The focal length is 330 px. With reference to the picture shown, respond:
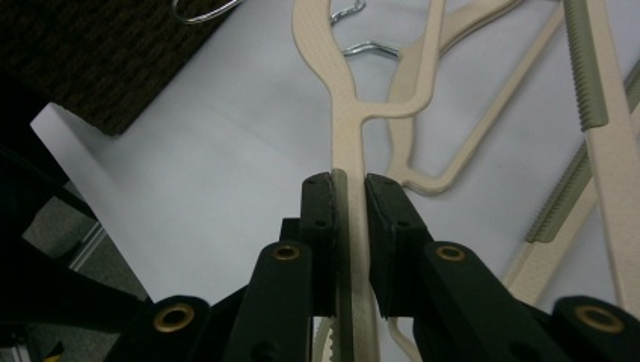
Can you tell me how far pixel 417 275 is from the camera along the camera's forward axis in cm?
7.6

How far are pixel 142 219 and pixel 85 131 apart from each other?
6.44 inches

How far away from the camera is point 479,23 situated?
212 mm

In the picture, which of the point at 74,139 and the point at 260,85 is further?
the point at 74,139

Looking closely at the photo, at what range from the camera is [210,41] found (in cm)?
32.7

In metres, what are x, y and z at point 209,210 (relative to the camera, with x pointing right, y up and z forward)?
(-0.081, -0.022, 0.241)

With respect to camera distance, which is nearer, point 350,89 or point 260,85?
point 350,89

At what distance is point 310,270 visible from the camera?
0.214ft

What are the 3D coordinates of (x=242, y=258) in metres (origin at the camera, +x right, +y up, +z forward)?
(-0.050, -0.051, 0.214)

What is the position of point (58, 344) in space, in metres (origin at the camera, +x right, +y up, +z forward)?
(-0.883, -0.556, 1.101)

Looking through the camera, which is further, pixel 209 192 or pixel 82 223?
pixel 82 223

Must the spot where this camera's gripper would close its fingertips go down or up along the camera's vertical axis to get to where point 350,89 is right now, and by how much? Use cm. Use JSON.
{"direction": "up", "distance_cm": 3.8}

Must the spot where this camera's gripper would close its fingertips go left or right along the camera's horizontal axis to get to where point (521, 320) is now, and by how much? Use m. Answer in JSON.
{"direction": "right", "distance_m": 0.023}

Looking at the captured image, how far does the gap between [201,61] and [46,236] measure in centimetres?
153.7

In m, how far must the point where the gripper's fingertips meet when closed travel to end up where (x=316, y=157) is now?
0.113

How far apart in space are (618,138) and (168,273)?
0.817ft

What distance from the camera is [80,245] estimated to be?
1.272 meters

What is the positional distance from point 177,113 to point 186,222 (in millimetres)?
113

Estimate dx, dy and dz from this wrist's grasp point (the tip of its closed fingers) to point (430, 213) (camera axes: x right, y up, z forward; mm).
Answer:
(52, -11, 66)

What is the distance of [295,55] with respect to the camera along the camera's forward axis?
0.890ft

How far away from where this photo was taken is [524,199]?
0.536ft

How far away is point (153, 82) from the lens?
0.310m

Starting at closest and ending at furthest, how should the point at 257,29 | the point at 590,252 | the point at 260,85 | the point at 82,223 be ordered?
the point at 590,252
the point at 260,85
the point at 257,29
the point at 82,223

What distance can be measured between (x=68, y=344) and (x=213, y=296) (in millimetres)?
1254

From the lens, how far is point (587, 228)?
14.9 cm

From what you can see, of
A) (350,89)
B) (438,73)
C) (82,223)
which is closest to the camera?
(350,89)

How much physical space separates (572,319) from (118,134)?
36.9cm
